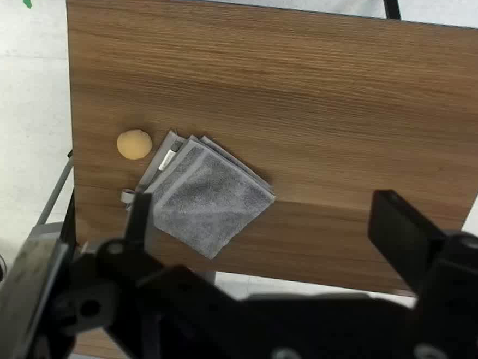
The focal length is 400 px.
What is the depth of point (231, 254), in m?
0.698
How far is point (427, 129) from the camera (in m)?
0.564
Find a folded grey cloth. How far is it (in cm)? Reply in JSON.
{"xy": [209, 195], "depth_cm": 64.7}
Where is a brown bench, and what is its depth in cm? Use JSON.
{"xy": [310, 91], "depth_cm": 55.8}
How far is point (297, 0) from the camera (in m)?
1.137
